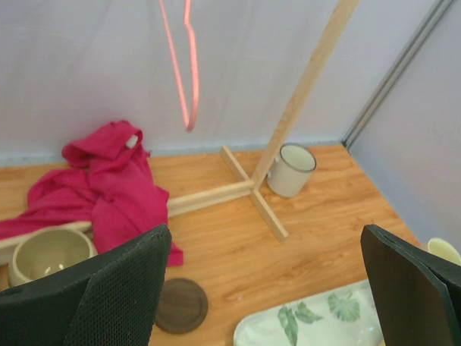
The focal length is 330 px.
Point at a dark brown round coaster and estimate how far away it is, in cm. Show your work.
Position in the image: (182, 310)
Edge pixels: (176, 333), (189, 280)
Size in pixels = sqrt((189 - 176)^2 + (333 - 280)^2) = 55 px
Physical size ≈ 8.4 cm
Distance = focal length * physical size / size in pixels = 330 * 8.4 / 55 = 50.4 cm
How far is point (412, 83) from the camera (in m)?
0.872
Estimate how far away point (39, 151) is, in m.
0.598
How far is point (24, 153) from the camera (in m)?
0.587
